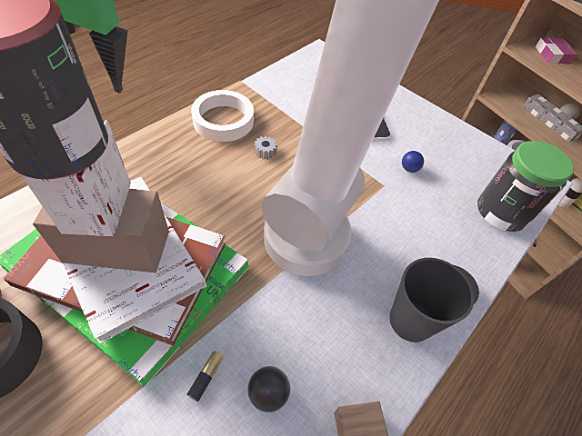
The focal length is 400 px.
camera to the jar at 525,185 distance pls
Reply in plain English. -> Depth: 50.8 centimeters.
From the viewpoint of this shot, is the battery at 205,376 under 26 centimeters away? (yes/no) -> No.
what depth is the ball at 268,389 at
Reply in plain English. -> Approximately 39.0 centimeters.
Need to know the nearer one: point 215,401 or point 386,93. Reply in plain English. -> Should be point 386,93.
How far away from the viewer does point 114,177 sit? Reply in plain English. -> Roughly 36.6 centimeters from the viewpoint.
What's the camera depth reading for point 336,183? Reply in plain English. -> 39.6 centimeters.
